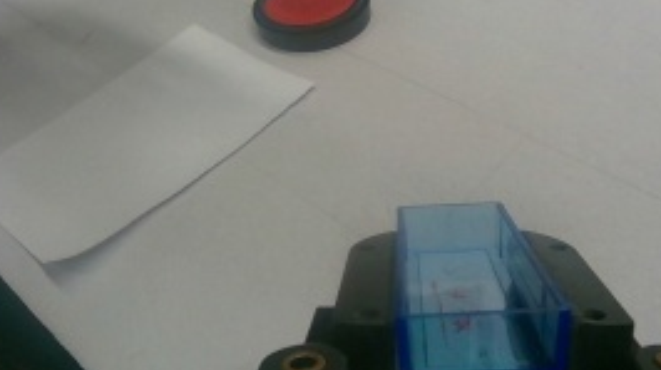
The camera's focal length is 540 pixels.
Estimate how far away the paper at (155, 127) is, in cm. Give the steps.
Physical span ≈ 14.8 cm
Edge pixels: (7, 227), (257, 60)
Apparent span = √((257 − 7)² + (227 − 60)²) = 301 px
Depth = focal length × physical span / apparent span = 540 × 14.8 / 301 = 26.6 cm
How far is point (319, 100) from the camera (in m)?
0.279
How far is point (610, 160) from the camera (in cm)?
24.4
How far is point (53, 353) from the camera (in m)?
0.220
